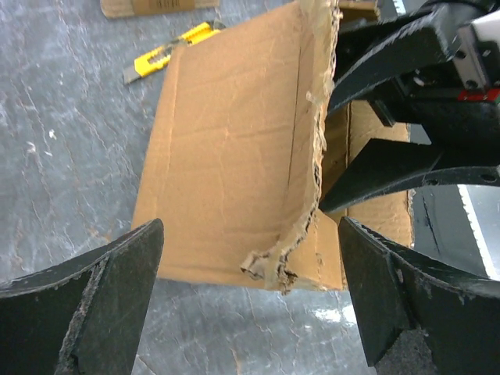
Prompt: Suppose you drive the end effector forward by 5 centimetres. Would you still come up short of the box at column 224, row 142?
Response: yes

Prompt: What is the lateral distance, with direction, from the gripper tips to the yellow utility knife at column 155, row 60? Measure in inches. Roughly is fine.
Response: 5 inches left to line up with the yellow utility knife at column 155, row 60.

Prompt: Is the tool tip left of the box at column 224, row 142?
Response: no

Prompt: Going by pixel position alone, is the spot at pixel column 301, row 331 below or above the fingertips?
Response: In the picture, the spot at pixel column 301, row 331 is below the fingertips.

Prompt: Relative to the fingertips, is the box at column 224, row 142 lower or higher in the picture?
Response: The box at column 224, row 142 is higher in the picture.

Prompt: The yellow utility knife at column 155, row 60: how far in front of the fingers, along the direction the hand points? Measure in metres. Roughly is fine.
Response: 0.28 metres or so.

